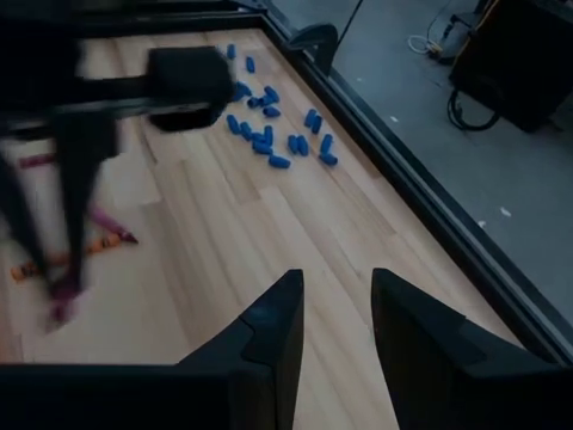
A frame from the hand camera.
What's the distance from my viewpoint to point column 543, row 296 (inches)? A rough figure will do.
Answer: 57 inches
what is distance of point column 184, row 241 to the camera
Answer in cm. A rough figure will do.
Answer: 36 centimetres
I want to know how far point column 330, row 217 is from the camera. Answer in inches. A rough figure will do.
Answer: 16 inches
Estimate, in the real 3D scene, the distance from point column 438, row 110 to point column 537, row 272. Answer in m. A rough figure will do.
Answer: 1.04 metres
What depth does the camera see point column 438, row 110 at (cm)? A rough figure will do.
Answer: 215 centimetres
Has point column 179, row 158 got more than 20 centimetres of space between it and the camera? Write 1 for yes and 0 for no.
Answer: 1
